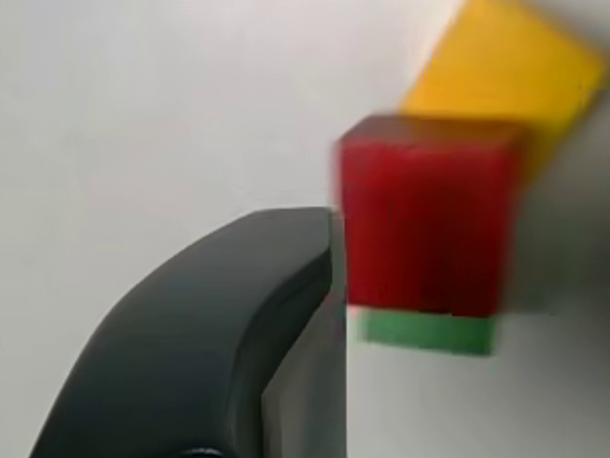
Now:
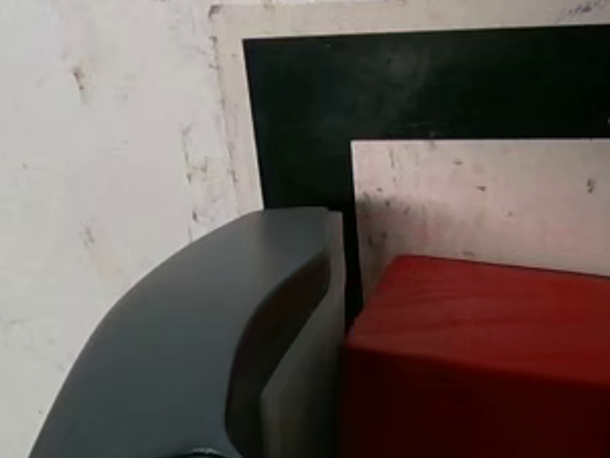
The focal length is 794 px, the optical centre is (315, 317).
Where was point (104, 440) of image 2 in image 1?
on the gripper
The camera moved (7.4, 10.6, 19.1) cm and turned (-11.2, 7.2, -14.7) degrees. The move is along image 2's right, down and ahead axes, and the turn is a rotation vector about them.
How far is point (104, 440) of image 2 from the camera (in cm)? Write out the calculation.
Same point in image 1: it moves with the camera, so can't triangulate
Depth by eye: about 7.8 cm
